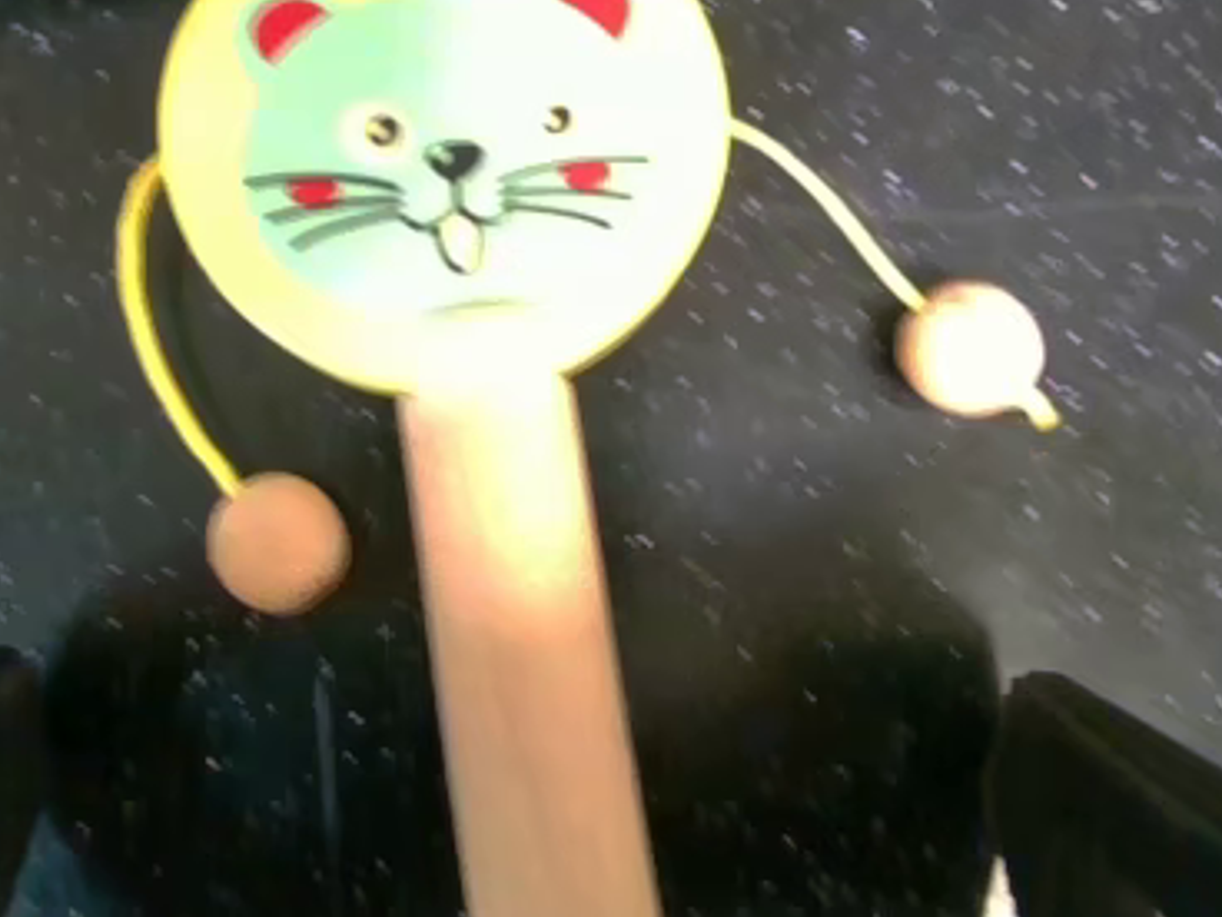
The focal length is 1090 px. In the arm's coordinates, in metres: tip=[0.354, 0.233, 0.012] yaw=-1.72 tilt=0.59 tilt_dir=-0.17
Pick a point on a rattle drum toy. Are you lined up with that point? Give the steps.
Rattle drum toy: pixel (446, 131)
Going straight down, the gripper lands at: (522, 680)
Error right in the image ≈ -0.007 m
Error up in the image ≈ 0.046 m
Image right, in the arm's axes = (cos(yaw), sin(yaw)) = (cos(-1.72), sin(-1.72)) = (-0.149, -0.989)
Image up, in the arm's axes = (-sin(yaw), cos(yaw)) = (0.989, -0.149)
Move = error right × image right + error up × image up = -0.007 × (-0.149, -0.989) + 0.046 × (0.989, -0.149) = (0.047, 0.000) m
New position = tip + move = (0.354, 0.233) + (0.047, 0.000) = (0.401, 0.233) m
Distance to move = √(0.047² + 0.000²) = 0.047 m
Lined up (within 0.02 m)? 0.047 ≥ 0.02, so no
